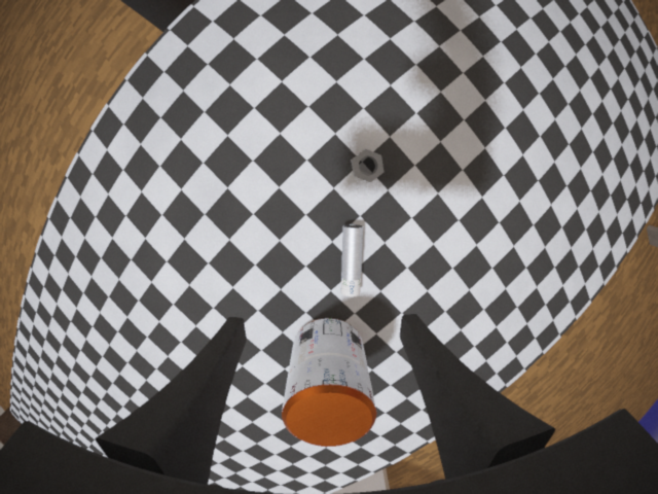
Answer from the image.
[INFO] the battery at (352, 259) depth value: 10.3 inches.
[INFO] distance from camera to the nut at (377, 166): 9.7 inches.
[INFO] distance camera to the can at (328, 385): 7.6 inches.
